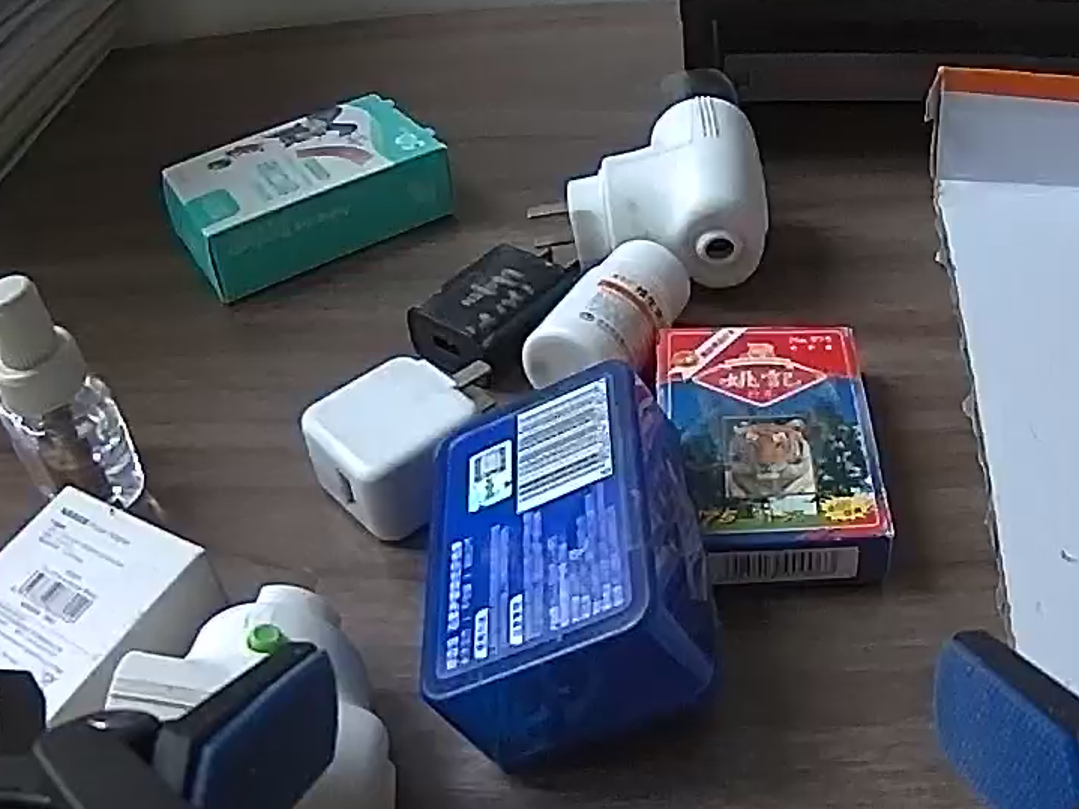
<question>hey, in this photo is the whole red tiger card pack on the left or right side of the black adapter?
A) right
B) left</question>
<answer>A)</answer>
<question>Is the blue case @ [559, 563] wider than what fits between fingers that open to 100 mm?
A) No
B) Yes</question>
<answer>A)</answer>
<question>Pretend the robot grabs the whole red tiger card pack and brings it to the blue case @ [559, 563]. Does the gripper carry it left or right in the frame?
A) left
B) right</question>
<answer>A)</answer>
<question>As seen in the frame, should the blue case @ [559, 563] be carried up or down to reach the black adapter?
A) down
B) up</question>
<answer>B)</answer>
<question>Toward the whole red tiger card pack, does the black adapter need to move up or down in the image?
A) up
B) down</question>
<answer>B)</answer>
<question>Is the black adapter at a smaller or larger distance from the camera than the blue case @ [559, 563]? Choose closer or farther.
A) closer
B) farther</question>
<answer>B)</answer>
